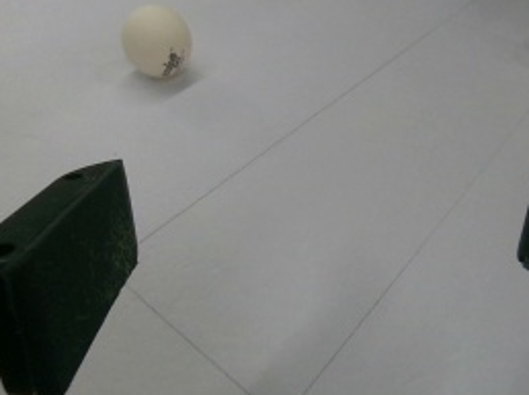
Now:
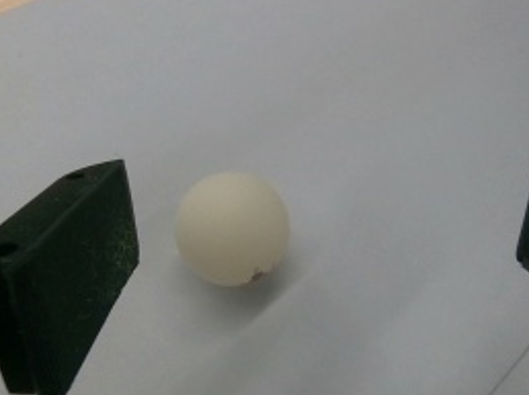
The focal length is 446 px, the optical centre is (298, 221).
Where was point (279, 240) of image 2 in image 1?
[184, 38]
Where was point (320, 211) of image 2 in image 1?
[215, 52]
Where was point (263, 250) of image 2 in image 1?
[174, 39]
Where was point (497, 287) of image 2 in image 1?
[325, 73]
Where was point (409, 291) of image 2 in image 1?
[271, 77]
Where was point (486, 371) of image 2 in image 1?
[317, 101]
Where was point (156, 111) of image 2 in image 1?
[106, 20]
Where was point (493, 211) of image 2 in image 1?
[324, 46]
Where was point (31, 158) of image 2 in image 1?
[23, 44]
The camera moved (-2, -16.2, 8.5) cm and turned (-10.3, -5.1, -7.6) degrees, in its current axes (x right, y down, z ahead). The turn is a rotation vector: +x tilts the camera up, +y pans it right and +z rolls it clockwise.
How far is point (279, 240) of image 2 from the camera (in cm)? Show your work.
In image 1: (184, 38)
Lens distortion: small
Corrected for the turn = (184, 38) rotated by (10.3, 5.1, 7.6) degrees = (249, -72)
Shift in y = -72 − 240 = -312 px
Pixels from centre = -72 − 221 = -293 px
Depth = (focal length × move down − pixels from centre × move ahead) ÷ shift = (446 × (-16.2) − (-293) × 8.5) ÷ (-312) = (-7225.2 − (-2490.5)) ÷ (-312) = -4734.7 ÷ (-312) = 15.2 cm
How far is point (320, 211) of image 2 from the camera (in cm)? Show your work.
In image 1: (215, 52)
Lens distortion: small
Corrected for the turn = (215, 52) rotated by (10.3, 5.1, 7.6) degrees = (280, -53)
Shift in y = -53 − 211 = -264 px
Pixels from centre = -53 − 221 = -274 px
Depth = (focal length × move down − pixels from centre × move ahead) ÷ shift = (446 × (-16.2) − (-274) × 8.5) ÷ (-264) = (-7225.2 − (-2329)) ÷ (-264) = -4896.2 ÷ (-264) = 18.5 cm
